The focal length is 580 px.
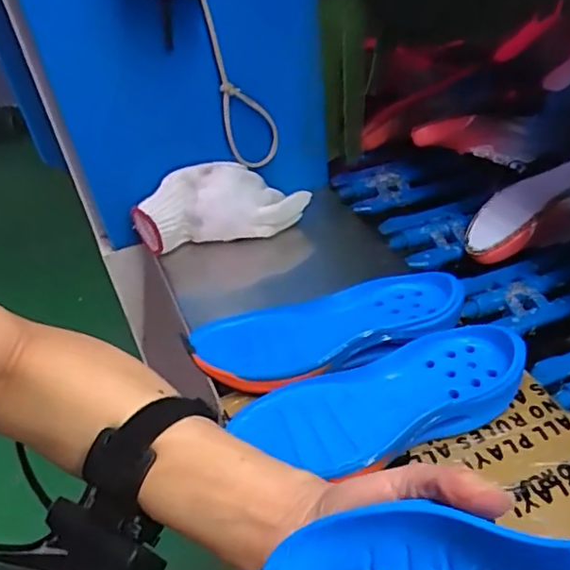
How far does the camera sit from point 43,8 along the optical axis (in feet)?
1.842

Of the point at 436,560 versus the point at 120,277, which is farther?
the point at 120,277

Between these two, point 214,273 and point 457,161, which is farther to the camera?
point 457,161

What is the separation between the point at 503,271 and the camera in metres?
0.641

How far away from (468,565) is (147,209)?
1.700 ft

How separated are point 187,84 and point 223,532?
0.477 meters

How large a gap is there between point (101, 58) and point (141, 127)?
0.239 ft

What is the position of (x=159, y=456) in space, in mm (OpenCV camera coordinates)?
(-65, 90, 305)

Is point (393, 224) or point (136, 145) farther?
point (393, 224)

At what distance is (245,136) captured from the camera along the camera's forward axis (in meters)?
0.680

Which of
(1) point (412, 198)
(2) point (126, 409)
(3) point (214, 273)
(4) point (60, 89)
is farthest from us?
(1) point (412, 198)

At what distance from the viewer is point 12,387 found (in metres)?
0.333

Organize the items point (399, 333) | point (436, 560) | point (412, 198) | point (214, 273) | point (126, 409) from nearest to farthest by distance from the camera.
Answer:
point (436, 560)
point (126, 409)
point (399, 333)
point (214, 273)
point (412, 198)

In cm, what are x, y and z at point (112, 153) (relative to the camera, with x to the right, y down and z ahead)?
(-17.9, -13.6, 64.1)

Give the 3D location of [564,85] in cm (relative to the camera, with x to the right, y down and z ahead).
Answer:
(45.6, -32.2, 94.4)

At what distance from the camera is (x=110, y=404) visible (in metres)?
0.324

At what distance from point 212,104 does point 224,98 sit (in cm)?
1.4

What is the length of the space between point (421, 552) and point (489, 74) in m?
0.848

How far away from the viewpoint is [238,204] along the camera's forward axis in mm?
647

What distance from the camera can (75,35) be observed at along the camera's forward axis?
0.580 m

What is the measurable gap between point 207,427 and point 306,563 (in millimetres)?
107

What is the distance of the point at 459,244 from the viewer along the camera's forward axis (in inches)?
27.13

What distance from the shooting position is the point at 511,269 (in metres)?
0.643
